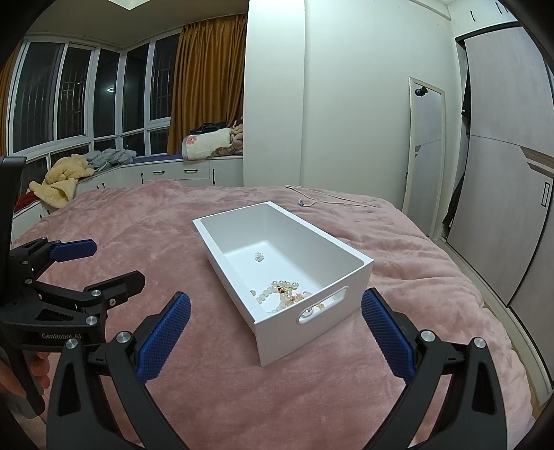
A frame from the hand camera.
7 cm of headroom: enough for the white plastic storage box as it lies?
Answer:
No
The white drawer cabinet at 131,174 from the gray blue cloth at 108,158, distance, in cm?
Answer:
34.2 cm
